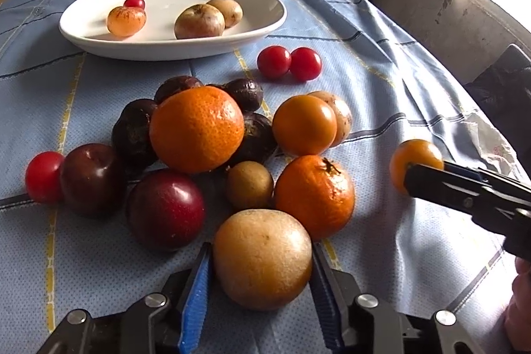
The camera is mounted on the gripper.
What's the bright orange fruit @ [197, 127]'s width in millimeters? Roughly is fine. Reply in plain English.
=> Somewhere near 44mm.
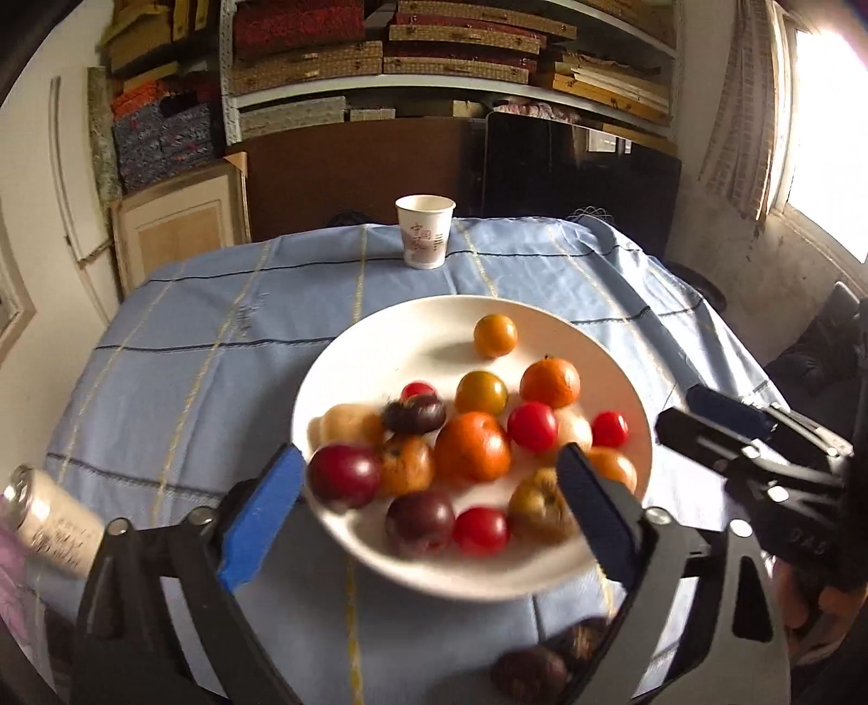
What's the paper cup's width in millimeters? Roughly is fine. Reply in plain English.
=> Somewhere near 59mm.
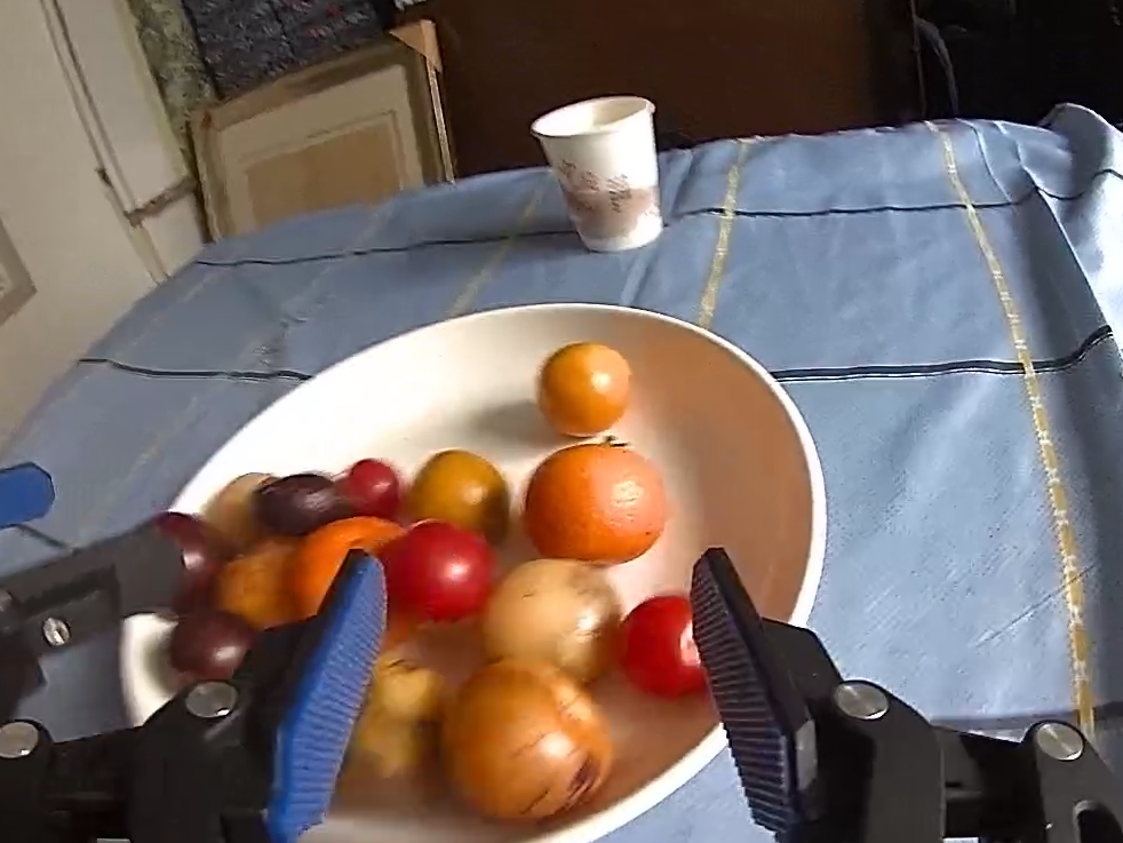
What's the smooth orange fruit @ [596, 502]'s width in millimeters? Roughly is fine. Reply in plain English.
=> Somewhere near 44mm.
